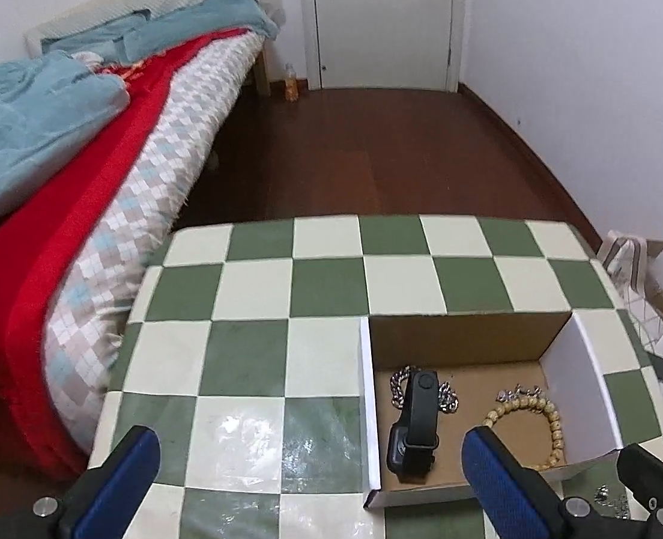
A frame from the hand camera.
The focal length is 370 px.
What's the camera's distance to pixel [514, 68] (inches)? Around 55.6in.
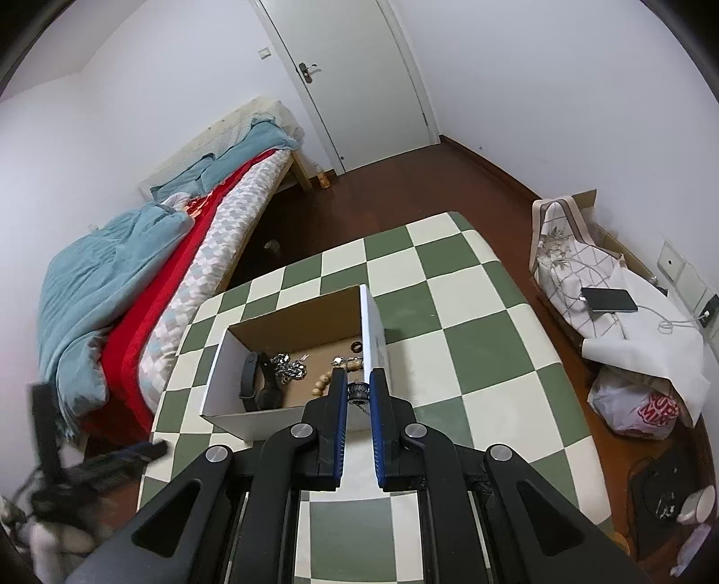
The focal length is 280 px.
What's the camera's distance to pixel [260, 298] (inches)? Around 18.2in.
